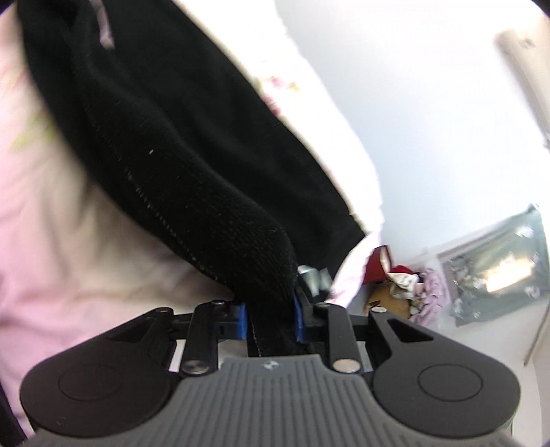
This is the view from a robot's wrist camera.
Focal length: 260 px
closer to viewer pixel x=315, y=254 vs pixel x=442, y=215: Pixel x=315, y=254
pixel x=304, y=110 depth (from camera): 0.5 m
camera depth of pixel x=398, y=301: 1.7 m
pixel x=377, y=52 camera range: 1.4 m
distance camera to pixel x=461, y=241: 1.6 m
